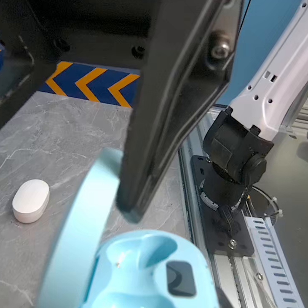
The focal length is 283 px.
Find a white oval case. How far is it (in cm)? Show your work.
Pixel: (30, 200)
Opposite edges: (15, 193), (46, 208)
Size in pixels = √((46 - 15)² + (208 - 193)²) = 34 px
True size ≈ 4.6 cm
Distance from the camera = focal length × true size / size in pixels = 283 × 4.6 / 34 = 38.3 cm
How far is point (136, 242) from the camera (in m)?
0.09
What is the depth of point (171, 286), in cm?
8.1
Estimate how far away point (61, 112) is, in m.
0.60
